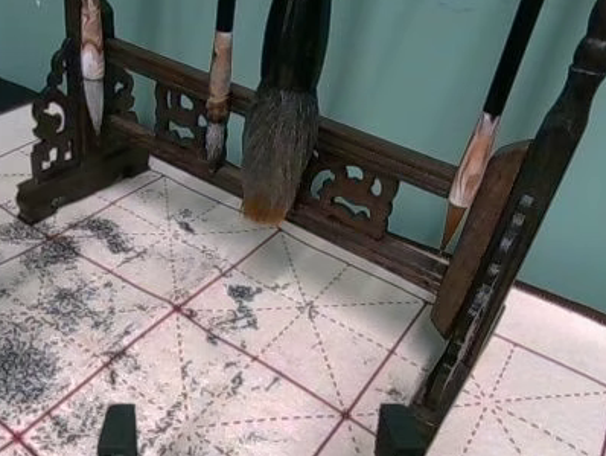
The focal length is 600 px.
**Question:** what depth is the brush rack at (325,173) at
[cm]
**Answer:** Around 29.1 centimeters.

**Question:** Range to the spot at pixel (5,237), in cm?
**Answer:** Looks like 33.3 centimeters.

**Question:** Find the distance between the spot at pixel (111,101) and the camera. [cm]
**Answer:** Close to 34.1 centimeters.

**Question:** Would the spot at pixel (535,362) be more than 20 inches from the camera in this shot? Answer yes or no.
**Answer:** No

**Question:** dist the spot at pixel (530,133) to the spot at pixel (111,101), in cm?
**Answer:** Approximately 23.6 centimeters.

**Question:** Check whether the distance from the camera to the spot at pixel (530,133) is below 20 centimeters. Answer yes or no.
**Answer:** No

